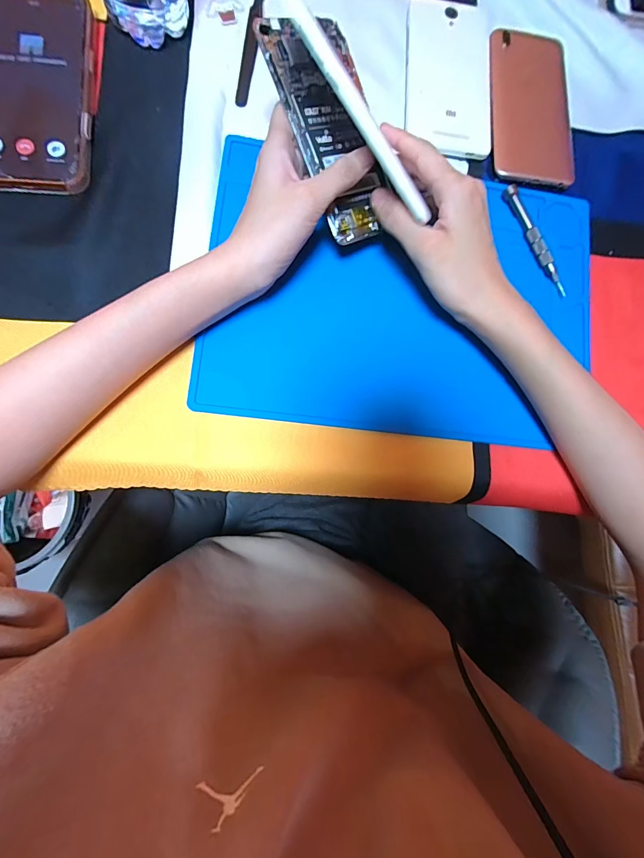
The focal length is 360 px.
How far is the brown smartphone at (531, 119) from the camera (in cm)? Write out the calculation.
Opposite edges: (529, 33), (533, 185)
Physical span parallel to the image plane: about 13.6 cm
Span in pixels = sqrt((533 - 529)^2 + (185 - 33)^2) = 152 px
Depth = focal length * physical span / span in pixels = 360 * 13.6 / 152 = 32.2 cm
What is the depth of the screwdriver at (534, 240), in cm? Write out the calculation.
Opposite edges: (507, 186), (563, 296)
Physical span parallel to the image plane: about 10.6 cm
Span in pixels = sqrt((563 - 507)^2 + (296 - 186)^2) = 123 px
Depth = focal length * physical span / span in pixels = 360 * 10.6 / 123 = 31.0 cm
